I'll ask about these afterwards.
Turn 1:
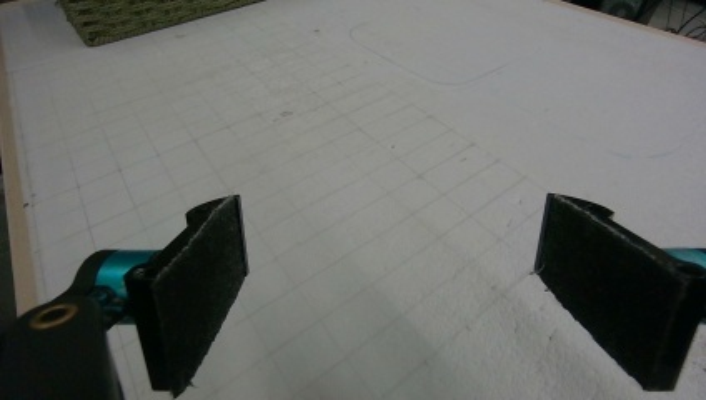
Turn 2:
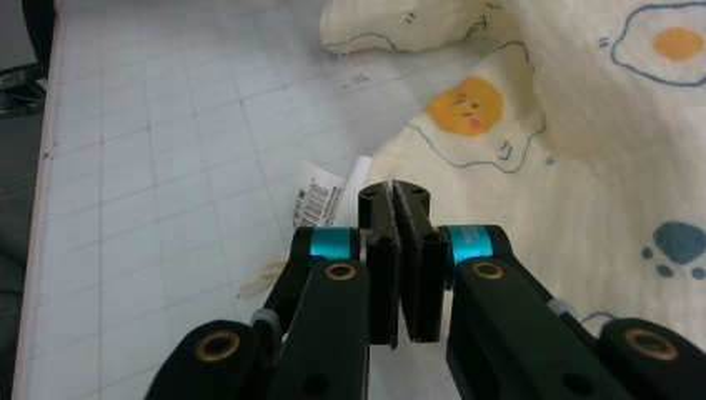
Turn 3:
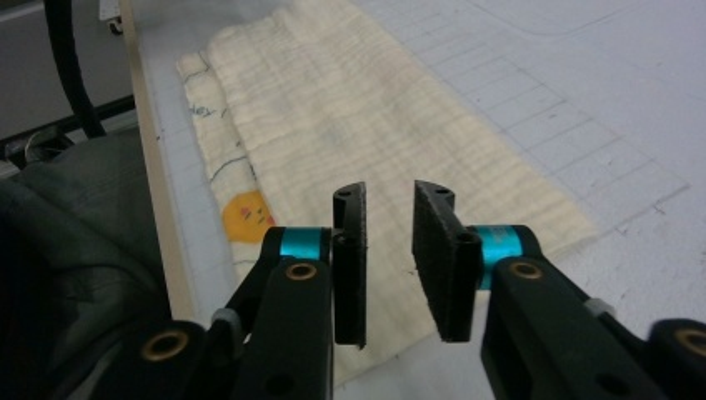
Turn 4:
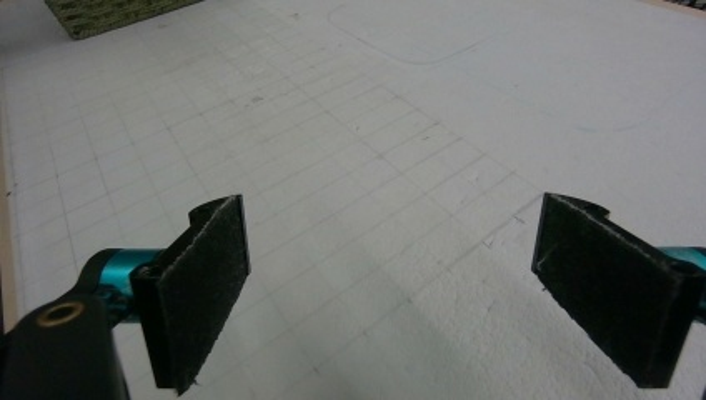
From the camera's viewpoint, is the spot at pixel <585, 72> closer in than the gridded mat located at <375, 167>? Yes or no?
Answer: No
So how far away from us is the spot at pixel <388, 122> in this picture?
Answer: Approximately 24 cm
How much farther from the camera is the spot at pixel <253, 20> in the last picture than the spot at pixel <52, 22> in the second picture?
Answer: 11 cm
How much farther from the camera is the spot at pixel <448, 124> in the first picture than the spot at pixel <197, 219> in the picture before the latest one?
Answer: 4 cm
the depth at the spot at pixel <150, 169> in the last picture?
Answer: Approximately 22 cm
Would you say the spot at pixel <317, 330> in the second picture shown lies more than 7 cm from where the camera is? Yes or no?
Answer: No
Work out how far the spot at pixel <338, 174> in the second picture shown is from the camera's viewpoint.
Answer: Approximately 16 cm
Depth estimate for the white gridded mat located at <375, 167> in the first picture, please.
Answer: Approximately 22 cm
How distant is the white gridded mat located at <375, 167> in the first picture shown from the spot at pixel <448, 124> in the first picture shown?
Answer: Approximately 7 cm
